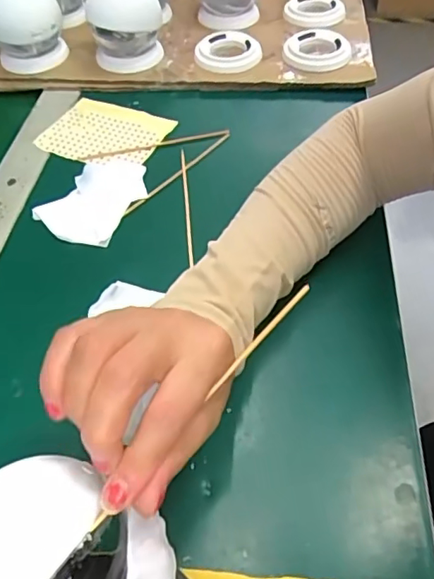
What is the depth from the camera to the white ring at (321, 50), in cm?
57.5
